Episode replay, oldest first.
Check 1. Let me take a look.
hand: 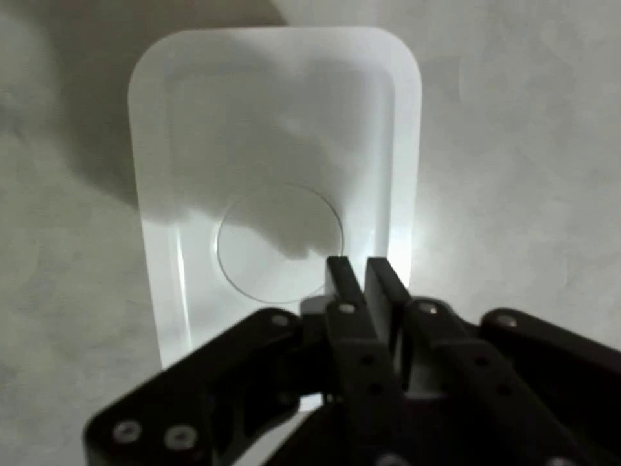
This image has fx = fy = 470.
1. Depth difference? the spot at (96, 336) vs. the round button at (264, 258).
0.181 m.
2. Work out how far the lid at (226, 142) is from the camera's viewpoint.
0.173 m.
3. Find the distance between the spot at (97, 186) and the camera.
0.327 m.
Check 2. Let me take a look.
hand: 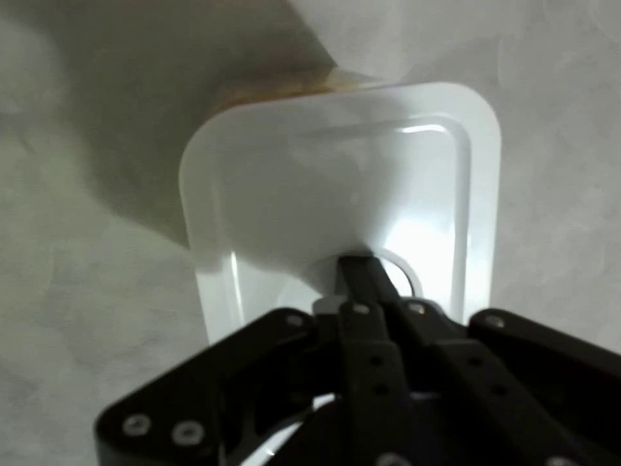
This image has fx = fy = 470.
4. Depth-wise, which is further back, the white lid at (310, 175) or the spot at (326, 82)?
The spot at (326, 82).
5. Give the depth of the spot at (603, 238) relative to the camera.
0.387 m.
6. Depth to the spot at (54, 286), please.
0.326 m.
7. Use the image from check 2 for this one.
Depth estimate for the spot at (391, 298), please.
0.138 m.
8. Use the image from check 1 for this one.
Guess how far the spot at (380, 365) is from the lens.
0.097 m.
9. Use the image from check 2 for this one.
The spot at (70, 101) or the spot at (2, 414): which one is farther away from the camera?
The spot at (2, 414).
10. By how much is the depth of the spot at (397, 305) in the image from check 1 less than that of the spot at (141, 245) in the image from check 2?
0.185 m.
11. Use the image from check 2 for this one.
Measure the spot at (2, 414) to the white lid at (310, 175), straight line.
0.359 m.
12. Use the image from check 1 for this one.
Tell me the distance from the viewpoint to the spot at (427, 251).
0.384 m.
